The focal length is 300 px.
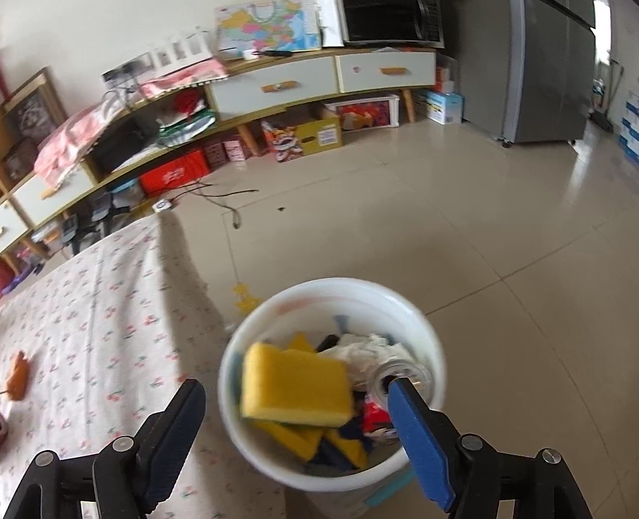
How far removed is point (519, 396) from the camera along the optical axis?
1.447ft

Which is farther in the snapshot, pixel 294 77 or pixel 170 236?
pixel 294 77

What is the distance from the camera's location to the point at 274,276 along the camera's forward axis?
2.345 feet

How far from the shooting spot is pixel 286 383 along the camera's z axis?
0.21 meters

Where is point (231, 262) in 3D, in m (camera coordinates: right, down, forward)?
(-0.229, 0.005, 0.767)

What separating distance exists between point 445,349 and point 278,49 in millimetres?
1199

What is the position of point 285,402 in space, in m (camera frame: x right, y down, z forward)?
(-0.024, 0.103, 0.200)

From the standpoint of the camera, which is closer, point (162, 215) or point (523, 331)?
point (162, 215)

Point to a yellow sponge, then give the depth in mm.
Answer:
(296, 386), 213 mm

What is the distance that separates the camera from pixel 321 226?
0.82 m

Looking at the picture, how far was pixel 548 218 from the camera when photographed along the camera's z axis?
777 mm

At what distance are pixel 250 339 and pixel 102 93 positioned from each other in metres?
1.33

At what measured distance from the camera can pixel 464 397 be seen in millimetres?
463

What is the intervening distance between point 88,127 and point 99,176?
0.21 metres

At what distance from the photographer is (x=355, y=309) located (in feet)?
0.99

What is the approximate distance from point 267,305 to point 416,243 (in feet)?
1.82

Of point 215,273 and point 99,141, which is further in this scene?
point 99,141

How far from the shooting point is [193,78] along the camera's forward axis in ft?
2.80
